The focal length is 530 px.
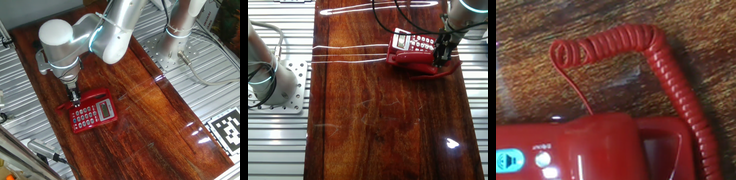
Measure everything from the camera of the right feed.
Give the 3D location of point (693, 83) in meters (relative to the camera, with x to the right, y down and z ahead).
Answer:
(0.047, -0.004, 0.325)

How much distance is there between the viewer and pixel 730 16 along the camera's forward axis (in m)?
0.322

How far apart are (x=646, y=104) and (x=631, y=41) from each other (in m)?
0.042

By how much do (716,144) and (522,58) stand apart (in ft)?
0.422

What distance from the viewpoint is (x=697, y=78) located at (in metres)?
0.325

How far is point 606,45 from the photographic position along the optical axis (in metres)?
0.313

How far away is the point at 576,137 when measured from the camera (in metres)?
0.287

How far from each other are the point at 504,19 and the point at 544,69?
1.50 inches

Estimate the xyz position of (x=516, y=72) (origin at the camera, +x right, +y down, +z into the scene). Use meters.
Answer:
(-0.061, -0.010, 0.330)

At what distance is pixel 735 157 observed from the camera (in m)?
0.326

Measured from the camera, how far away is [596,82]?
32.8 centimetres

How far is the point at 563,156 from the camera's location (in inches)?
11.41

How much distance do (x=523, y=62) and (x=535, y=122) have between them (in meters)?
0.038

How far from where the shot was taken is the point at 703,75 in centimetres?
32.5

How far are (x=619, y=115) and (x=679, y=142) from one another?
0.128ft

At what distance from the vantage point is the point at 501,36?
12.98 inches

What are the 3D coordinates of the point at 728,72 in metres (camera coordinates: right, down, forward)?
(0.068, -0.010, 0.323)

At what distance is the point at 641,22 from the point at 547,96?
0.241ft
